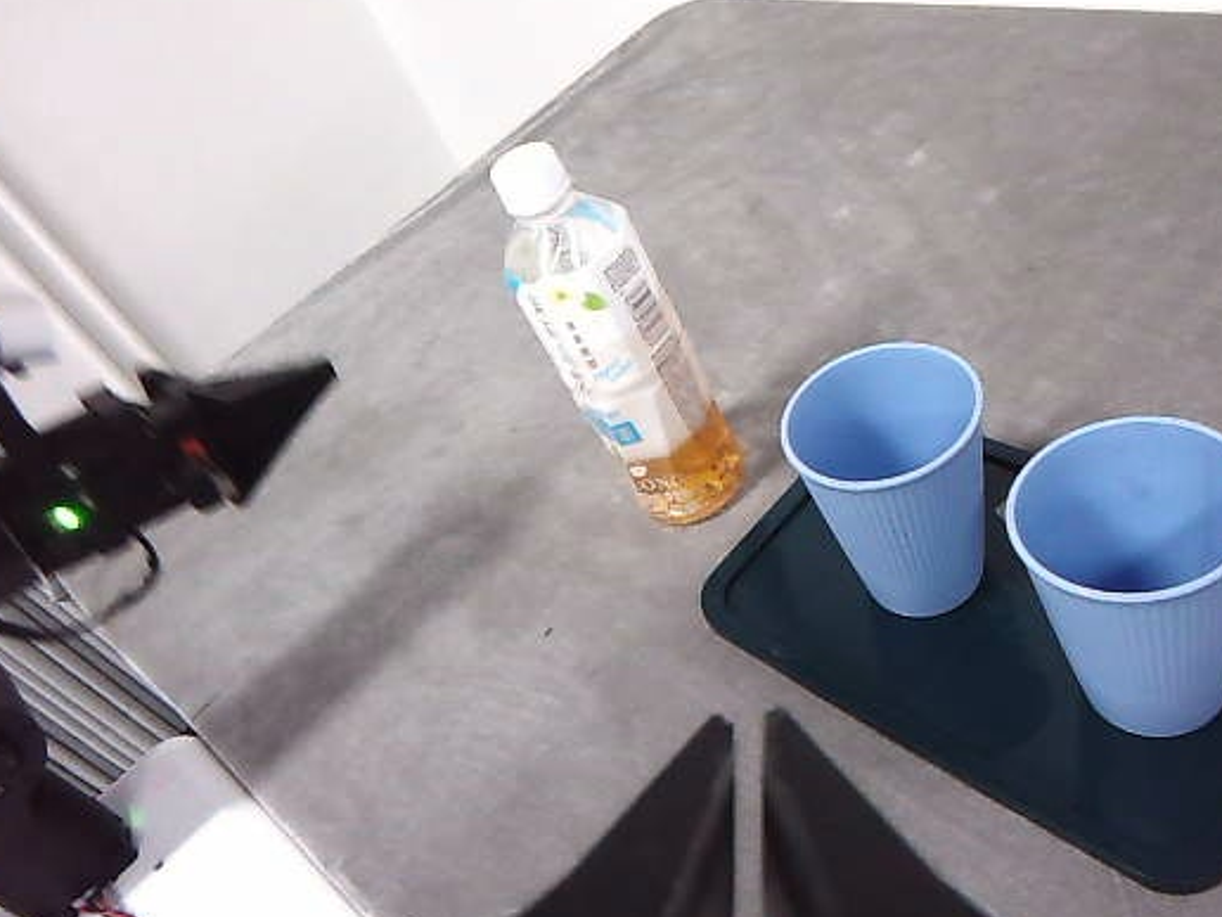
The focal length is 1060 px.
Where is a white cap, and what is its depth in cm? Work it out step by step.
Pixel: (531, 181)
Opposite edges: (498, 195), (562, 163)
Span in pixels = √((562 − 498)² + (195 − 163)²) = 72 px
Actual span ≈ 3.1 cm
Distance = focal length × actual span / span in pixels = 1060 × 3.1 / 72 = 45.6 cm
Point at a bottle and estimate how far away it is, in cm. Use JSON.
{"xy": [579, 276], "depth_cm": 47.2}
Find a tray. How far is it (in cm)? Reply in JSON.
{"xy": [969, 685], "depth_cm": 45.8}
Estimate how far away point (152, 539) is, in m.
0.739
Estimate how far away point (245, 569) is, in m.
0.681
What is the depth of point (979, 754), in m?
0.435
